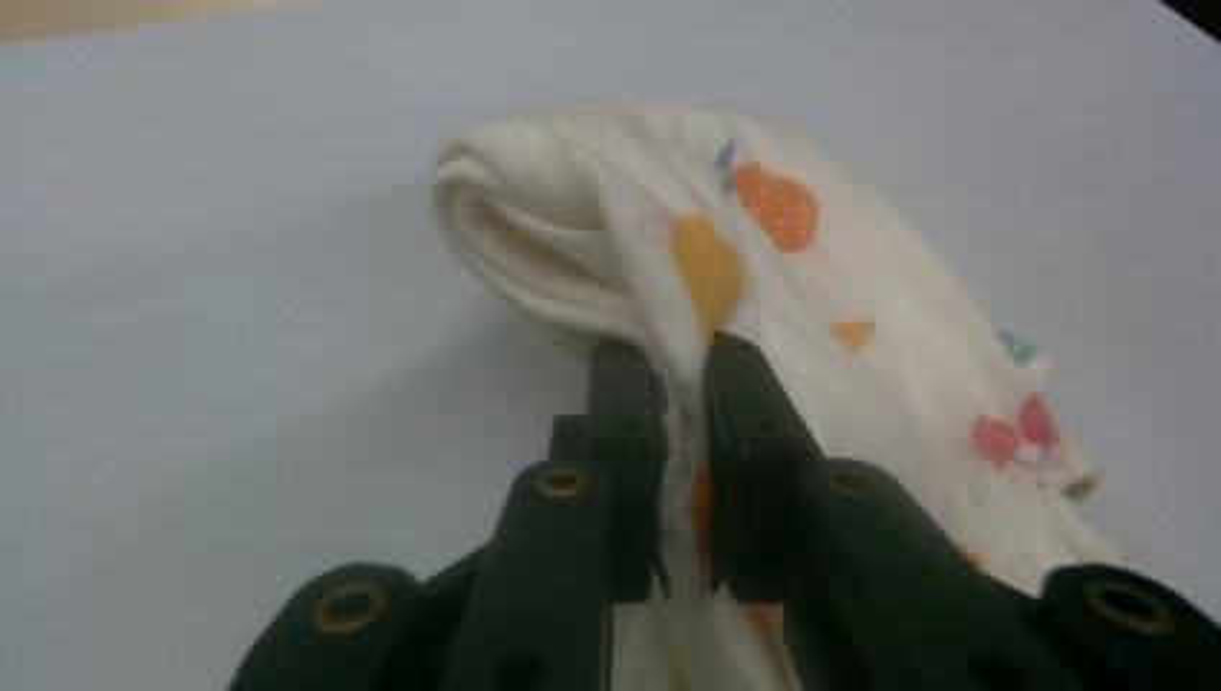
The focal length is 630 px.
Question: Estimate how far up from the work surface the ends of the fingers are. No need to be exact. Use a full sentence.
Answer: The fingertips are 38 mm off the work surface.

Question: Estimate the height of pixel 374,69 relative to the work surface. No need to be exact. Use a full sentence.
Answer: Relative to the work surface, the height of pixel 374,69 is 0 mm.

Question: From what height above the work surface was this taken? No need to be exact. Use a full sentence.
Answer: The lens's height over the work surface is 135 mm.

